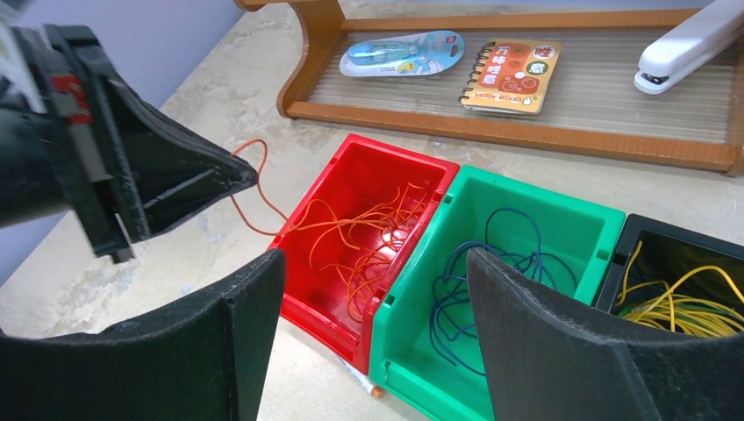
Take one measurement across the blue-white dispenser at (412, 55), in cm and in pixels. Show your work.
Real span ≈ 16.9 cm
Endpoints: (338, 66), (464, 48)
Apparent span = √((464 − 338)² + (66 − 48)²) = 127 px
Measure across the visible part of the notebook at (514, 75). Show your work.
Real span ≈ 8.3 cm
Endpoints: (471, 72), (550, 79)
Apparent span = √((550 − 471)² + (79 − 72)²) = 79 px
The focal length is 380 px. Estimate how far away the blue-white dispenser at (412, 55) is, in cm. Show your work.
Distance from the camera = focal length × real span / apparent span = 380 × 16.9 / 127 = 50.6 cm
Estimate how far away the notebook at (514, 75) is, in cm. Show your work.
Distance from the camera = focal length × real span / apparent span = 380 × 8.3 / 79 = 39.9 cm
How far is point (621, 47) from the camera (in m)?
0.405
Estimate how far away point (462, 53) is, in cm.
45.9
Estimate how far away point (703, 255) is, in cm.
22.8
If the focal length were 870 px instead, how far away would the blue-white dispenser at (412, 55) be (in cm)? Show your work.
Distance from the camera = focal length × real span / apparent span = 870 × 16.9 / 127 = 115.8 cm
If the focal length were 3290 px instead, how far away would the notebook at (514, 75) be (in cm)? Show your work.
Distance from the camera = focal length × real span / apparent span = 3290 × 8.3 / 79 = 345.7 cm
